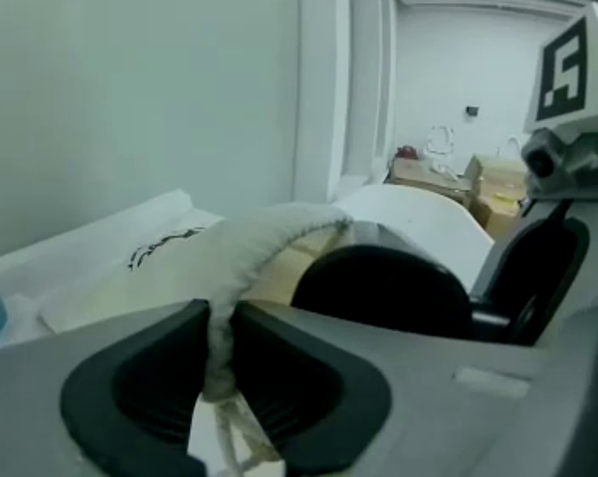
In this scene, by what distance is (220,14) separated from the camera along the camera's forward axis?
0.48 metres

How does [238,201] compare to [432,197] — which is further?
[432,197]

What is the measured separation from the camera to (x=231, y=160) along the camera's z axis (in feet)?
2.35

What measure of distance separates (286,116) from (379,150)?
6.092 ft

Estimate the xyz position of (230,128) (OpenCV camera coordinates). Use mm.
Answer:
(-186, -313, 664)

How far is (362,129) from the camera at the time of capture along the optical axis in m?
1.90

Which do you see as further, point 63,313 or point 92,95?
point 92,95

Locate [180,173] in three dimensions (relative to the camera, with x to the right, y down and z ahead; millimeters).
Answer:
(-276, -149, 549)

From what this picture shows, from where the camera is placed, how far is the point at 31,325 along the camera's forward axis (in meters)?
0.17

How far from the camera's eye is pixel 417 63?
2.79m

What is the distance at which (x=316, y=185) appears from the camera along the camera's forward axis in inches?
46.58

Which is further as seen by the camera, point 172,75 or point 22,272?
point 172,75

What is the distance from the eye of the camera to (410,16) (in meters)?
2.53

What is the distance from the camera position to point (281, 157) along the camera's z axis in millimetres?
1007

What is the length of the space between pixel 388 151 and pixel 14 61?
124.21 inches

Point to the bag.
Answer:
(259, 241)

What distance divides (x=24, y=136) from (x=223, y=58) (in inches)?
20.54

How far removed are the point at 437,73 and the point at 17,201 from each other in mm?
3900
